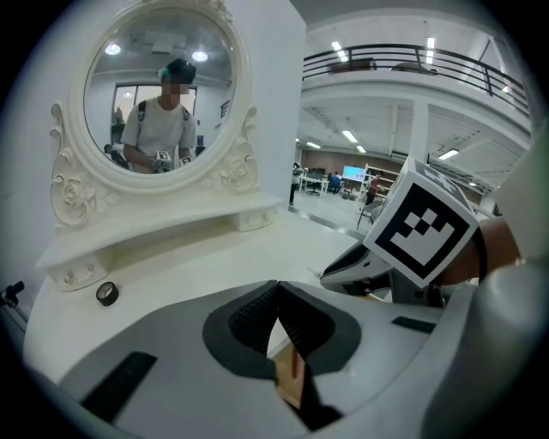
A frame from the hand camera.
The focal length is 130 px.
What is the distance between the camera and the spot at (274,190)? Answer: It's about 0.678 meters away.
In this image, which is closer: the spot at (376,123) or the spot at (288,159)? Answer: Closer: the spot at (288,159)
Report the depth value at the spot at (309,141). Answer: The depth is 4.241 meters.
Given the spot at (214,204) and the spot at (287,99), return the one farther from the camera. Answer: Farther: the spot at (287,99)
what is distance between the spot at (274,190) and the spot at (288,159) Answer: About 0.200 meters.
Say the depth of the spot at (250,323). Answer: 0.067 meters.
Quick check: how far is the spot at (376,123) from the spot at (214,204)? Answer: The distance is about 4.342 meters.
